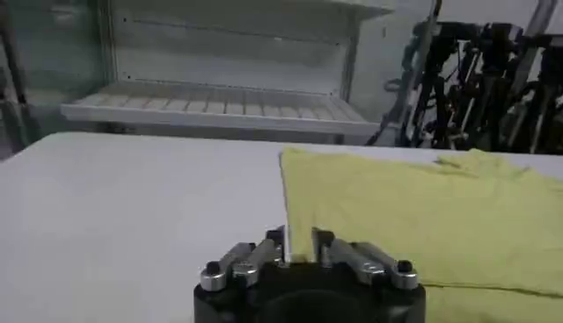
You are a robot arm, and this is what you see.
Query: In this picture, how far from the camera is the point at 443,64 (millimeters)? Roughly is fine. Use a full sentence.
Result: The scene depth at the point at 443,64 is 1022 millimetres.
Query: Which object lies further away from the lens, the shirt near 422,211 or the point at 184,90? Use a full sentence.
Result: When the shirt near 422,211 and the point at 184,90 are compared by camera distance, the farther is the point at 184,90.
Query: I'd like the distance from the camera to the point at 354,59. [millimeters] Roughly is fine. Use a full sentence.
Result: Looking through the camera, the point at 354,59 is about 1153 millimetres away.
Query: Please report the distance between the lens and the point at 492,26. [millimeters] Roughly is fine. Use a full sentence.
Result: The point at 492,26 lies at roughly 989 millimetres from the camera.
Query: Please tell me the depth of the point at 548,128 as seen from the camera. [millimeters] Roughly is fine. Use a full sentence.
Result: Seen from the camera, the point at 548,128 lies at a depth of 1195 millimetres.
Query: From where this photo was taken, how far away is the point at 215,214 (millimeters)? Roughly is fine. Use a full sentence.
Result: In camera coordinates, the point at 215,214 has a depth of 303 millimetres.
